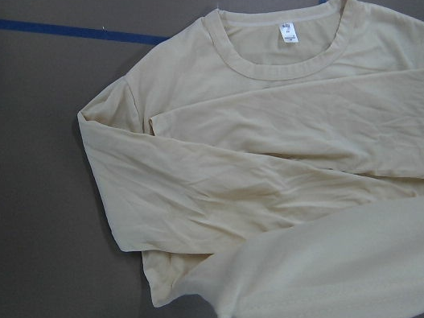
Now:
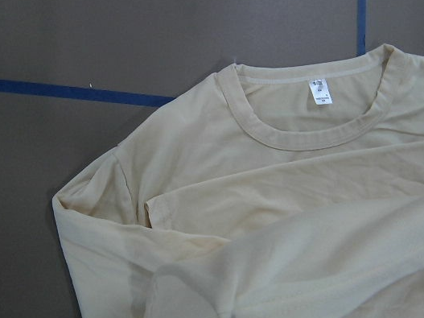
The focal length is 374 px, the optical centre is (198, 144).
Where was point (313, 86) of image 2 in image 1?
[282, 28]
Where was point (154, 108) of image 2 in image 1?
[153, 45]
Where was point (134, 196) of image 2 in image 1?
[141, 113]
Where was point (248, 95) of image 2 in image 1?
[229, 35]
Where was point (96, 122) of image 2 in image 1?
[109, 56]
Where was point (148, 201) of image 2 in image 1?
[152, 118]
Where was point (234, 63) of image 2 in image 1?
[217, 8]
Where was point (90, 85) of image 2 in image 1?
[103, 27]
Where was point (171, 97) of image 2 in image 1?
[167, 37]
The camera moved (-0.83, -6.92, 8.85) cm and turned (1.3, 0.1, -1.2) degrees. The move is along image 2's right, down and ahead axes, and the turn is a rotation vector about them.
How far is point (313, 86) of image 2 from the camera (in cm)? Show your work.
Same point in image 1: (282, 28)
Lens distortion: small
With the camera's turn undone = (282, 28) rotated by (-1.3, -0.1, 1.2) degrees = (283, 39)
Disparity in y = 39 - 86 = -47 px
Pixels from centre = 39 - 144 = -105 px
Depth = (focal length · move down - pixels from centre · move ahead) / disparity = (374 · (-6.92) - (-105) · 8.85) / (-47) = (-2588.08 - (-929.25)) / (-47) = -1658.83 / (-47) = 35.3 cm
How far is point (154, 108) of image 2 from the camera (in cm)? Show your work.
Same point in image 1: (153, 45)
Lens distortion: small
With the camera's turn undone = (153, 45) rotated by (-1.3, -0.1, 1.2) degrees = (155, 53)
Disparity in y = 53 - 108 = -55 px
Pixels from centre = 53 - 144 = -91 px
Depth = (focal length · move down - pixels from centre · move ahead) / disparity = (374 · (-6.92) - (-91) · 8.85) / (-55) = (-2588.08 - (-805.35)) / (-55) = -1782.73 / (-55) = 32.4 cm
